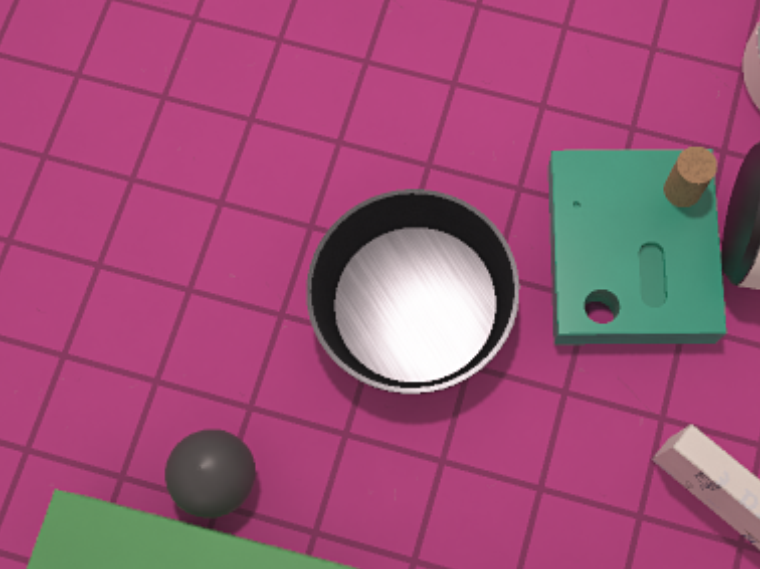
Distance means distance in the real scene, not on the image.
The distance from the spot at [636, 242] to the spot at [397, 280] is 12.6 cm.
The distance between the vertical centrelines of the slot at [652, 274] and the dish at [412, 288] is 12.2 cm.
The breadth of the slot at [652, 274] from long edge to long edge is 1.3 cm.
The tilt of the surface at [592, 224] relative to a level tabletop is 0 deg.
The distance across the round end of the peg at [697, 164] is 2.0 cm.
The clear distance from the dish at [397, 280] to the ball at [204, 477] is 5.9 cm.
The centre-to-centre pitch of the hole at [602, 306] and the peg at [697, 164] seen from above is 7.7 cm.
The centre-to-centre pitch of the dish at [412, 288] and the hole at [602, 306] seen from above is 9.5 cm.
